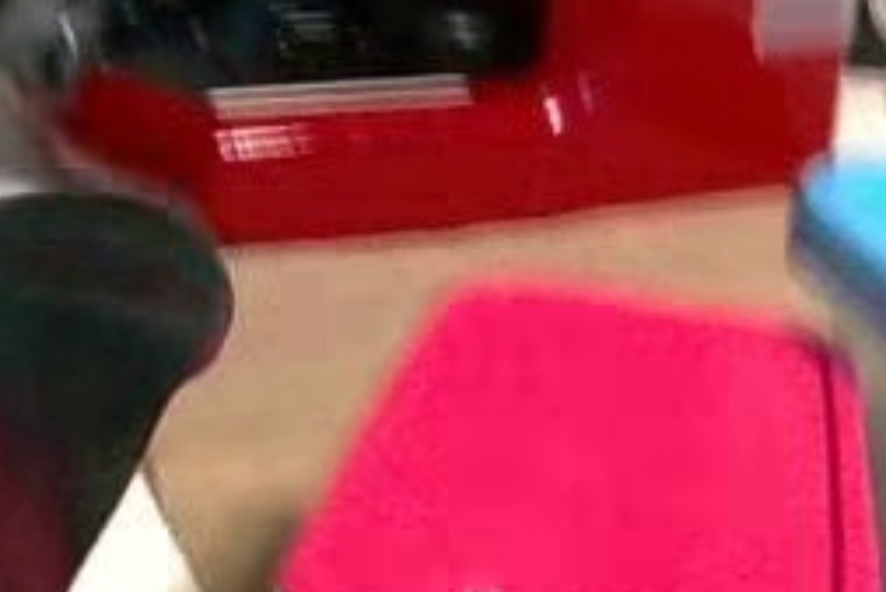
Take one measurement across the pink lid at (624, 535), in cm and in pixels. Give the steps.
Physical size ~ 6.2 cm
Edges: (333, 484), (878, 581)
Size in pixels = sqrt((878 - 333)**2 + (581 - 484)**2) = 554 px
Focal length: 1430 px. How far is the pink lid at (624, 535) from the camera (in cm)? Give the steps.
Distance from the camera = focal length * physical size / size in pixels = 1430 * 6.2 / 554 = 16.0 cm
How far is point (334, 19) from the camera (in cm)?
45.8
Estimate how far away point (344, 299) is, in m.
0.362
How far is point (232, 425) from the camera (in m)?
0.298
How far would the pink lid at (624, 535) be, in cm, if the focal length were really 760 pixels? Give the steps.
Distance from the camera = focal length * physical size / size in pixels = 760 * 6.2 / 554 = 8.5 cm
